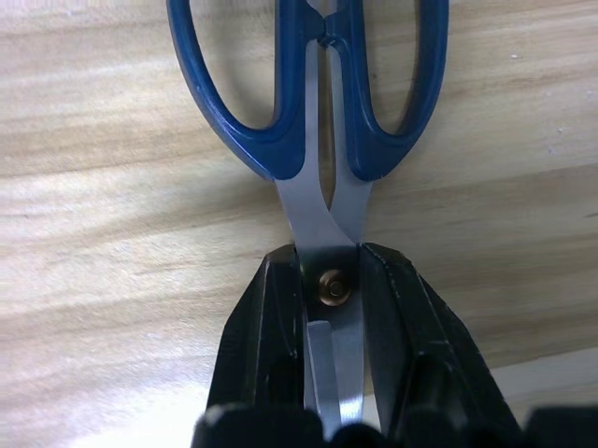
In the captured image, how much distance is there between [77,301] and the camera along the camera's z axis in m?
0.105

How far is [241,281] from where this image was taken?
108mm

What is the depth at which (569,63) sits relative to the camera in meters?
0.121

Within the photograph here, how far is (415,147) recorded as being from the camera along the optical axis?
0.115 metres

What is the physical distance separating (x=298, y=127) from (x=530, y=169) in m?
0.079

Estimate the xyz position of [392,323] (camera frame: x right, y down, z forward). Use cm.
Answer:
(1.8, 1.9, 7.2)

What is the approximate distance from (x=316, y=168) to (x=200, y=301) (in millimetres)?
50

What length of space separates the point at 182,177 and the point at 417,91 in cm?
7.6

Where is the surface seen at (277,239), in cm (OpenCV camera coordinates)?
(-0.6, 0.4, 10.9)

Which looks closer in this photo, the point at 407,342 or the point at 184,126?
the point at 407,342

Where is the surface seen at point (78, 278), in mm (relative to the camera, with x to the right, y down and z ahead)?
(-63, 15, 105)

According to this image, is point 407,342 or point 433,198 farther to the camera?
point 433,198

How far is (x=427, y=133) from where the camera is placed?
0.116 metres

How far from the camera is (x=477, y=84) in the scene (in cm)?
11.8

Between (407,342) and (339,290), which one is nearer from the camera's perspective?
(407,342)

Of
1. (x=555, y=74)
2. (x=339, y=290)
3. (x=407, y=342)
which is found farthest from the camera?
(x=555, y=74)

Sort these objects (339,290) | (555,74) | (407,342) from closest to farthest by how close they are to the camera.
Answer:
1. (407,342)
2. (339,290)
3. (555,74)

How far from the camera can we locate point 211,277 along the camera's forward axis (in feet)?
0.351

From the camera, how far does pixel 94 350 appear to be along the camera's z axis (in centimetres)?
10.6

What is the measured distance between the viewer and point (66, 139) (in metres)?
0.106

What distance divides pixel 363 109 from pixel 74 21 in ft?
0.294

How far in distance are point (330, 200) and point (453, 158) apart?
0.146 ft
